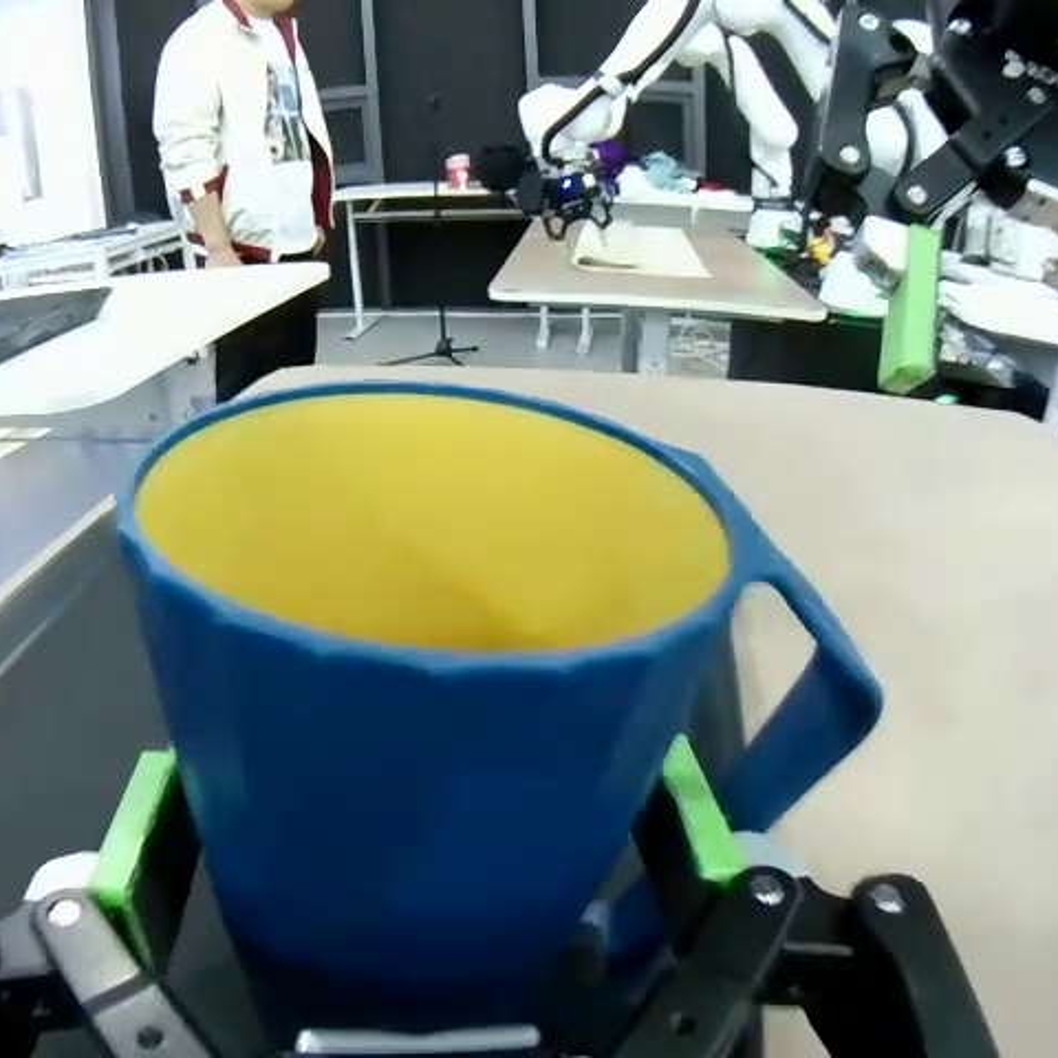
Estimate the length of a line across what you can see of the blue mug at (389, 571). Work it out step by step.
Physical size ≈ 8.8 cm
Edge pixels: (267, 397), (605, 879)
Apparent size = √((605 − 267)² + (879 − 397)²) = 589 px
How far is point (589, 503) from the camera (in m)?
0.122
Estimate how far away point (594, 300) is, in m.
1.281
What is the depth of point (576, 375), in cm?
53.5
